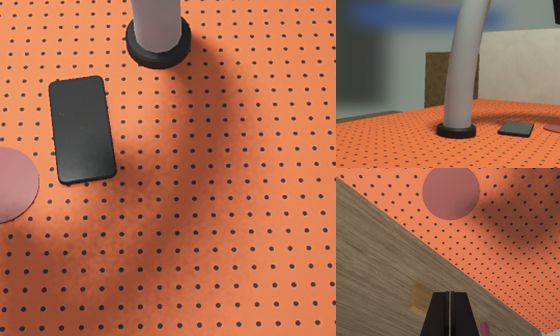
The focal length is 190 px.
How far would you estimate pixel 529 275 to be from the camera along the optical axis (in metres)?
0.49

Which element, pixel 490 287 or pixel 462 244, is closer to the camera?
pixel 462 244

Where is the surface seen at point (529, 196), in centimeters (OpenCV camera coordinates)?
(15.2, -10.5, 35.4)

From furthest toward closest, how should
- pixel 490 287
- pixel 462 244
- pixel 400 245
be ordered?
pixel 400 245 → pixel 490 287 → pixel 462 244

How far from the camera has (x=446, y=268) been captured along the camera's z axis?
1686mm

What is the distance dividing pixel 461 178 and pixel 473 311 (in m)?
1.96

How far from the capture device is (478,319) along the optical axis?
7.203 ft

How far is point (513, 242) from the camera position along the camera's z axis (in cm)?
41.8

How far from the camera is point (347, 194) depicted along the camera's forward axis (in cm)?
125.4

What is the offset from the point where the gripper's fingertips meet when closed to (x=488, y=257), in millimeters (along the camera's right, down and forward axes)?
(93, -14, 331)

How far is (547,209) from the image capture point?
37.2cm

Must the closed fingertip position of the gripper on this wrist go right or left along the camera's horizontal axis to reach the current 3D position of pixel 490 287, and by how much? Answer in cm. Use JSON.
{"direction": "right", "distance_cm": 11.3}

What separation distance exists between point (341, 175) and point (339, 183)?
106.7cm

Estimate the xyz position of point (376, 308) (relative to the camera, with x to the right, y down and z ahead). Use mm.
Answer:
(-767, 603, 2019)

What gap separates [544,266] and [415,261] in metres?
1.27

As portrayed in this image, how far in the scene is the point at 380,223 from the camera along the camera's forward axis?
4.569 feet

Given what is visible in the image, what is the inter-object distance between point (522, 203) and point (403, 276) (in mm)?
1513

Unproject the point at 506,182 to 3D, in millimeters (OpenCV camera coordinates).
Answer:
(104, -124, 337)

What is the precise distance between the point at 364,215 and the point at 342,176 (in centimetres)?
111.6

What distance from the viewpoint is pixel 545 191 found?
1.147ft

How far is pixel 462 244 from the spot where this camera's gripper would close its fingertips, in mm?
310

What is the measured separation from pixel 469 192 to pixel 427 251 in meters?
1.24

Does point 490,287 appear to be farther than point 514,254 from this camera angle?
Yes

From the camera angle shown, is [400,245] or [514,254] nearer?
[514,254]

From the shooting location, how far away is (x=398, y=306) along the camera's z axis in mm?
2010

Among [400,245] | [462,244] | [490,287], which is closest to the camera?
[462,244]
